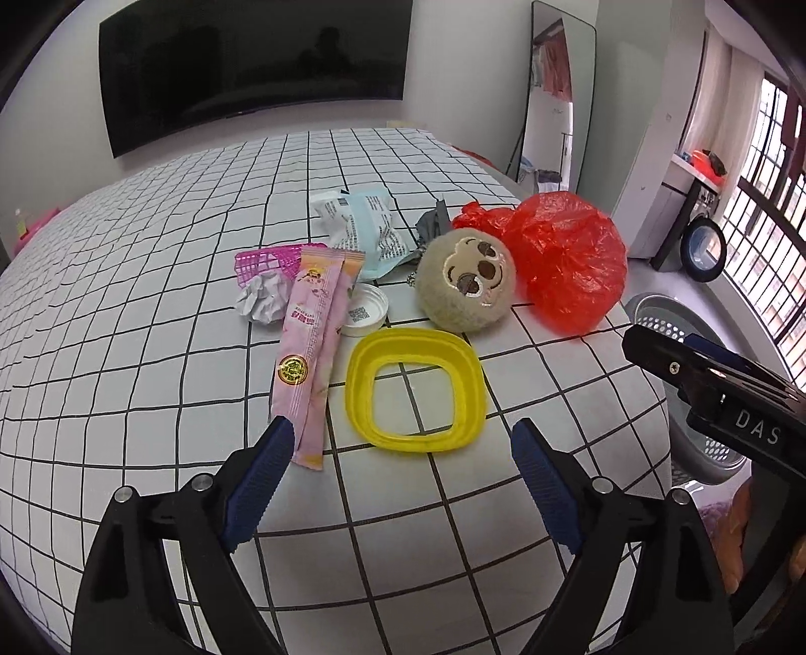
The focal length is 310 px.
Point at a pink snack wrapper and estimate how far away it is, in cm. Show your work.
Pixel: (320, 269)
Endpoints: (280, 341), (320, 351)
Span in pixels = sqrt((320 - 280)**2 + (351 - 341)**2) = 41 px
Real span ~ 2.1 cm
Distance = focal length * real span / span in pixels = 310 * 2.1 / 41 = 15.9 cm
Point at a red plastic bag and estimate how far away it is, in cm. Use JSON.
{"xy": [569, 253], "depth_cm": 17.6}
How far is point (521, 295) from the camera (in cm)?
23.3
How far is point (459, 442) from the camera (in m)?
0.15
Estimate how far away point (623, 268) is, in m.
0.17
